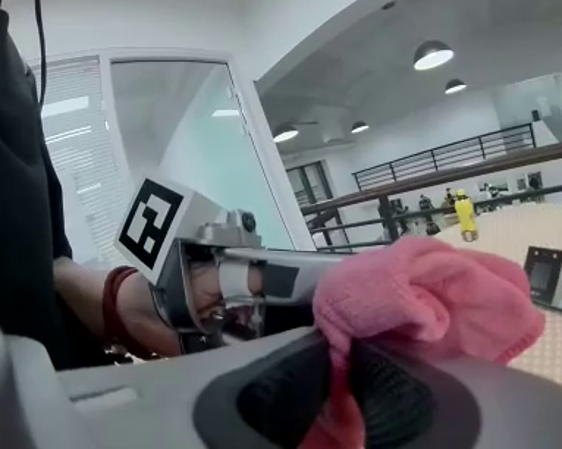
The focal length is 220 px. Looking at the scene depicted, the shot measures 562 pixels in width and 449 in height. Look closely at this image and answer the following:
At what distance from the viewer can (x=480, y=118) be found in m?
4.15

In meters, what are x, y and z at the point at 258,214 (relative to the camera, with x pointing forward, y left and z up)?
(2.125, 0.208, 0.089)

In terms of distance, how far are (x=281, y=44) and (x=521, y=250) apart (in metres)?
2.10

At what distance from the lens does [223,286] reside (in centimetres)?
16.3

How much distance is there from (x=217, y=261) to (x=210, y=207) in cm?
4.8

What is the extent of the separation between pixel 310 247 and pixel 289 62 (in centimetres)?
165.3

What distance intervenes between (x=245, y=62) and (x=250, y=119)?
59.5 cm

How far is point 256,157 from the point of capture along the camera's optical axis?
187.9 centimetres

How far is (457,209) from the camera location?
26.87 inches

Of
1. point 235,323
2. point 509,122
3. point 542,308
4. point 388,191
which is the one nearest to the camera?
point 235,323

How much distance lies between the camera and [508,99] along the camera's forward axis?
138.70 inches

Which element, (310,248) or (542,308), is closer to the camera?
(542,308)

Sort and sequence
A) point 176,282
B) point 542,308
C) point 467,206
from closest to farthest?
point 176,282
point 542,308
point 467,206

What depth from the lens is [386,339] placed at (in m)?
0.08

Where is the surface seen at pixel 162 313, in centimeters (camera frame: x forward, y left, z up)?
(15.6, 8.9, -6.3)

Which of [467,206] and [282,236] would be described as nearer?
[467,206]

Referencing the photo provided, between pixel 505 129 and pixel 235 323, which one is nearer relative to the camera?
pixel 235 323

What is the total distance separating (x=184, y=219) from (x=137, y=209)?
49 mm

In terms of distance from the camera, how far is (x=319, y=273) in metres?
0.14

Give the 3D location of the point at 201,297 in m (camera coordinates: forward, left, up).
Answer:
(0.167, 0.061, -0.054)

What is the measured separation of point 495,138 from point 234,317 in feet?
24.71

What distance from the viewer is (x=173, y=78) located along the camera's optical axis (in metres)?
1.59

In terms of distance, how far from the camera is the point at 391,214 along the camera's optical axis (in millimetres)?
1478
